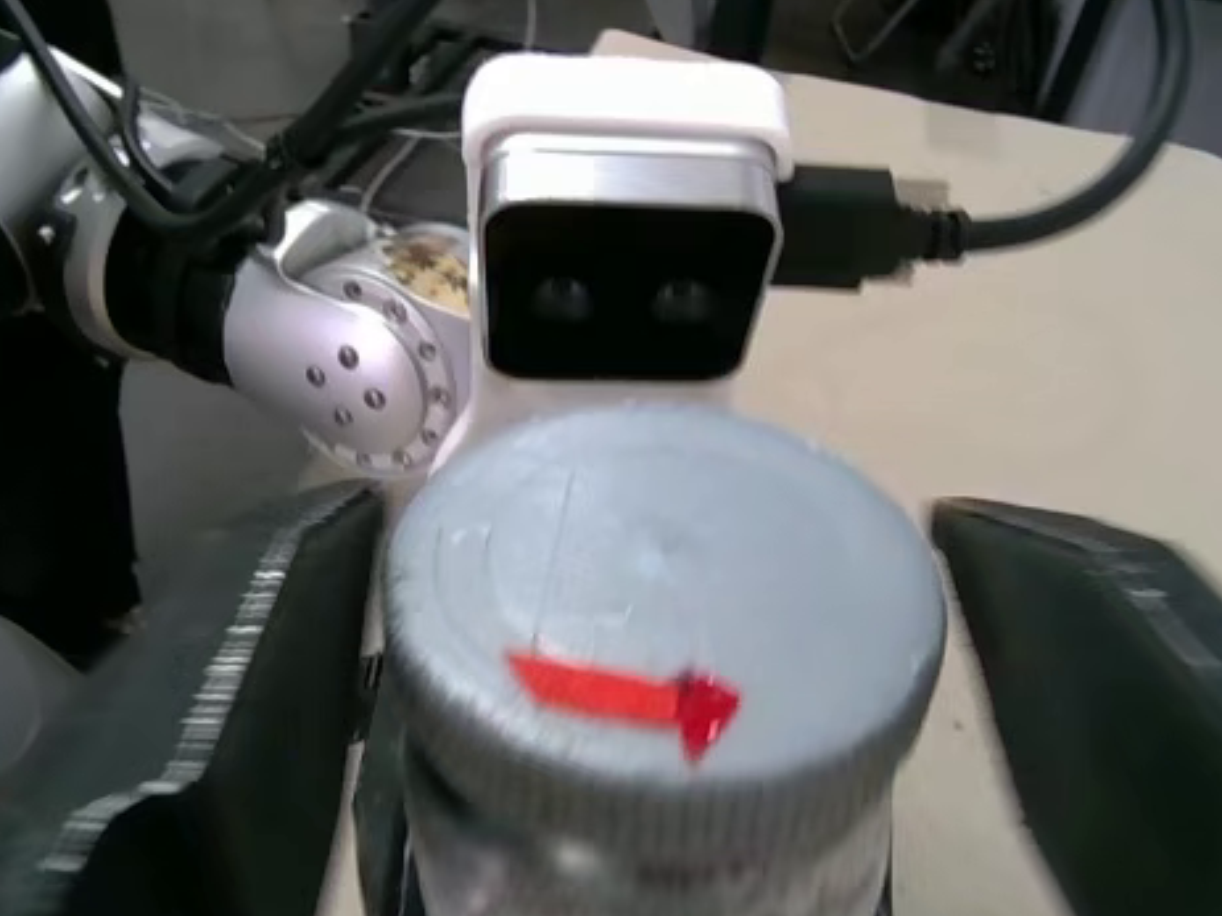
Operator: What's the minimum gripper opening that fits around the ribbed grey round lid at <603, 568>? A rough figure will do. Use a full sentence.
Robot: A gripper closing on the ribbed grey round lid at <603, 568> needs an opening of about 4 centimetres.
